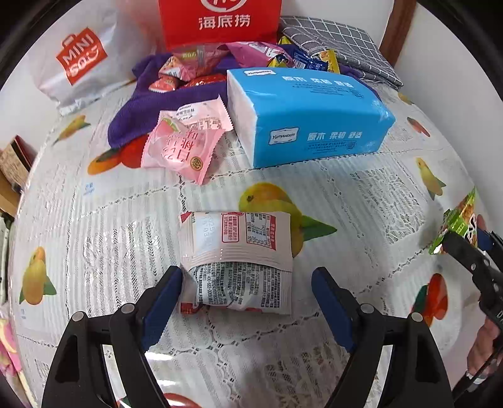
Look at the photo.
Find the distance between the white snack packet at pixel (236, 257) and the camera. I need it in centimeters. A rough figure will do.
Roughly 10 cm.

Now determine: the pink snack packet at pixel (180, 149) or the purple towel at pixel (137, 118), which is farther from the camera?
The purple towel.

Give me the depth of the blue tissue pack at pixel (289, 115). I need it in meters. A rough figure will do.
Roughly 0.12 m.

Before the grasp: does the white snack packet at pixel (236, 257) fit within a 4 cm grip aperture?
No.

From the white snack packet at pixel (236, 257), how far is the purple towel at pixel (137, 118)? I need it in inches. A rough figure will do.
Roughly 7 in.

